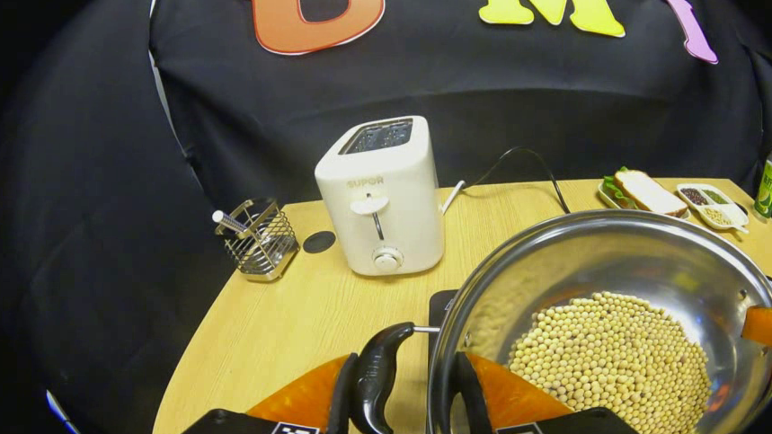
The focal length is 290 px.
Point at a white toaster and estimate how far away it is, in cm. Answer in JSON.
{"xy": [377, 183], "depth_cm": 25.5}
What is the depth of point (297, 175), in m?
0.56
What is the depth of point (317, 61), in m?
0.41
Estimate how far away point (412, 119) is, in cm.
38.2
